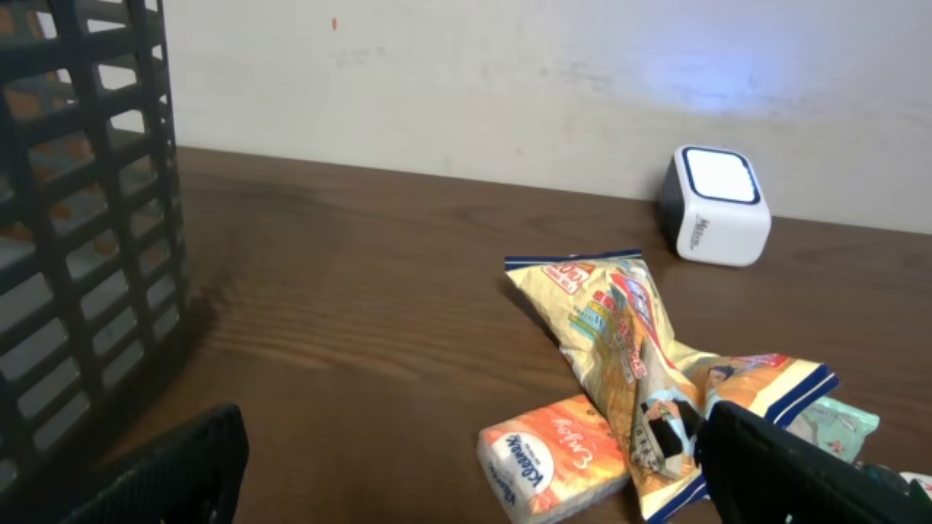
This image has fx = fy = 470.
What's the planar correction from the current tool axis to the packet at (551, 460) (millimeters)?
42 millimeters to the right, then 122 millimeters down
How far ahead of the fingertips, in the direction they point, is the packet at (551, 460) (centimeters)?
10.0 centimeters
